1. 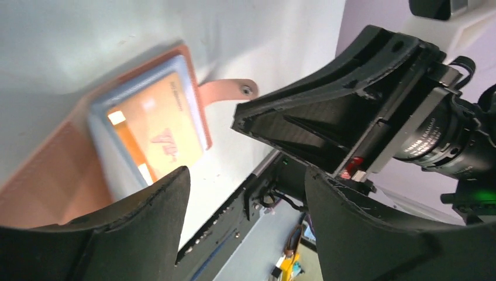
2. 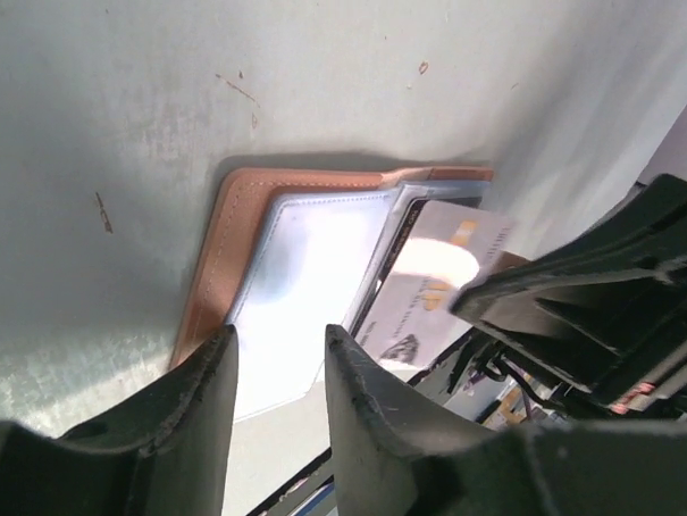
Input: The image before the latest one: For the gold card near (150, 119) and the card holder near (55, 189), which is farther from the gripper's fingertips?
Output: the card holder
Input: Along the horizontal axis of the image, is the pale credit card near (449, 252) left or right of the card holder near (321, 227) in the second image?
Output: right
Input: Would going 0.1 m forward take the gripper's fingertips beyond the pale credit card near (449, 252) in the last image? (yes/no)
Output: yes
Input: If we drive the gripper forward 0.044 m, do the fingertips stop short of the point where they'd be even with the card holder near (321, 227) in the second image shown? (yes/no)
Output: no
